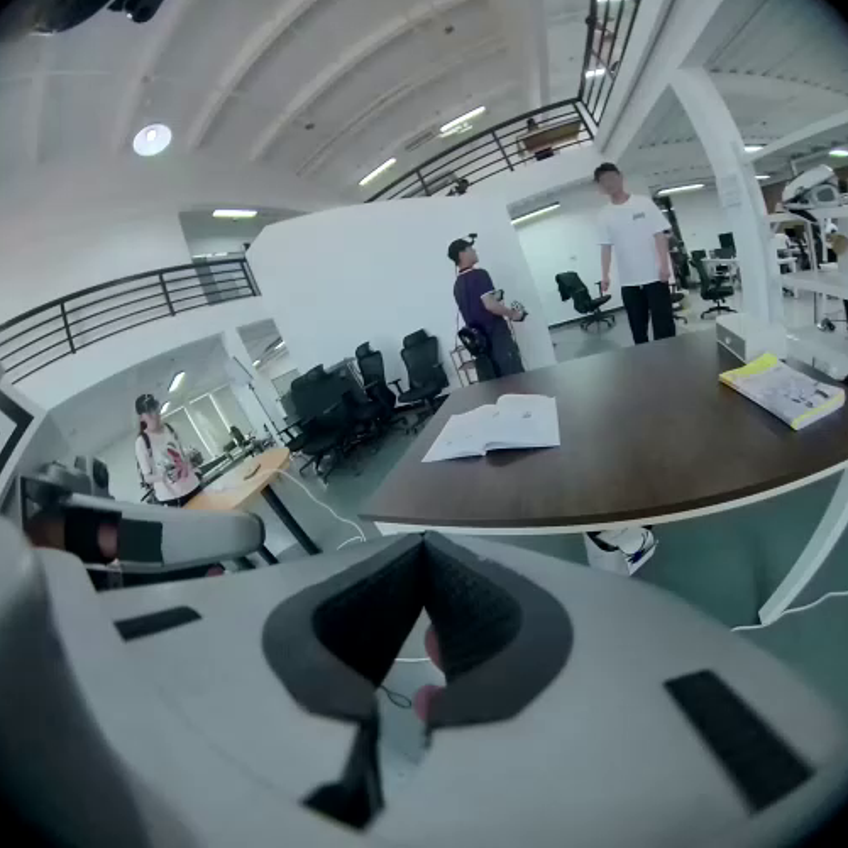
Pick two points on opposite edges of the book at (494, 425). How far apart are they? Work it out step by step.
Real size ~ 35.7 cm
Opposite edges: (440, 432), (558, 417)
Apparent size = sqrt((558 - 440)**2 + (432 - 417)**2) = 119 px
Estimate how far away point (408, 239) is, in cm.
278.8
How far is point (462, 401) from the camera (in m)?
1.03
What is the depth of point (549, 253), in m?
4.43
